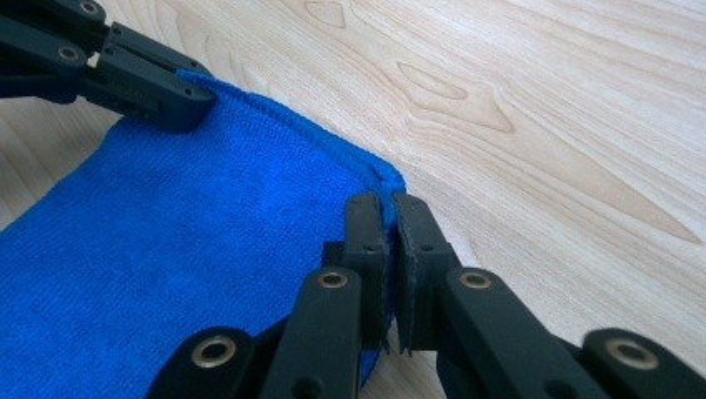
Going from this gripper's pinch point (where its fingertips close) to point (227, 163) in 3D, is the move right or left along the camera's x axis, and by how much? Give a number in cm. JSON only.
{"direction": "left", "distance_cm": 5.8}

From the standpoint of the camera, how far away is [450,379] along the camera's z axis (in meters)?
0.069

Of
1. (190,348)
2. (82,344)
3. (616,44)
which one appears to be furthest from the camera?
(616,44)

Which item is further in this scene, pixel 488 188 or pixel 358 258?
pixel 488 188

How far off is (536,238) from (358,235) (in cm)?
8.0

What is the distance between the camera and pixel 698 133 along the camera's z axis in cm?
13.9

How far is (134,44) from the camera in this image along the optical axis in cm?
13.3

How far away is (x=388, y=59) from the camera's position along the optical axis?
0.173 meters

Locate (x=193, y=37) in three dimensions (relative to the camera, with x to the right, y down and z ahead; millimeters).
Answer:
(-86, -88, 195)

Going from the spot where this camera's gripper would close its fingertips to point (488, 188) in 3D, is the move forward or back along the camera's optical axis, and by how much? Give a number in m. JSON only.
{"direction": "forward", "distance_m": 0.027}

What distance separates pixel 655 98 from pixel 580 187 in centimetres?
5.4

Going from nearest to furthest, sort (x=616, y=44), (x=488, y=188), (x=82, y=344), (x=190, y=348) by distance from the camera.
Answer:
(x=190, y=348)
(x=82, y=344)
(x=488, y=188)
(x=616, y=44)

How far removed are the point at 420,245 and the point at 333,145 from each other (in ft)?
0.208

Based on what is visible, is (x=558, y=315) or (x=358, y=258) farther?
(x=558, y=315)

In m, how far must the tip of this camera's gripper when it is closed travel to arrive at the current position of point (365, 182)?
0.014

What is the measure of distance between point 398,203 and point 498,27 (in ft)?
0.418

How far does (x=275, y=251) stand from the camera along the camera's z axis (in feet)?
0.391

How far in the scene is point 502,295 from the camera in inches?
2.56

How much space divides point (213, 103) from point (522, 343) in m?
0.137

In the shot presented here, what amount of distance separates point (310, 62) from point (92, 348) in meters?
0.144

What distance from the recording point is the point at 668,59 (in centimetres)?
15.5

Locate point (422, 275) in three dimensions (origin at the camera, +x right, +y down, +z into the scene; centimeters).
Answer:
(1.5, 1.6, 7.6)

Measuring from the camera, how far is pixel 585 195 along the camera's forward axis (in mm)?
134

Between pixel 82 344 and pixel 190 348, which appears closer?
pixel 190 348

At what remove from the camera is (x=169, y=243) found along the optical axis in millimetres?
129

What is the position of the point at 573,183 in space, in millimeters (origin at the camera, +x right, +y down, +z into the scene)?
(84, -6, 136)

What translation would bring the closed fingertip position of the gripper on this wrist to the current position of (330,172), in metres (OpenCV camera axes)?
(-0.016, -0.016, 0.015)
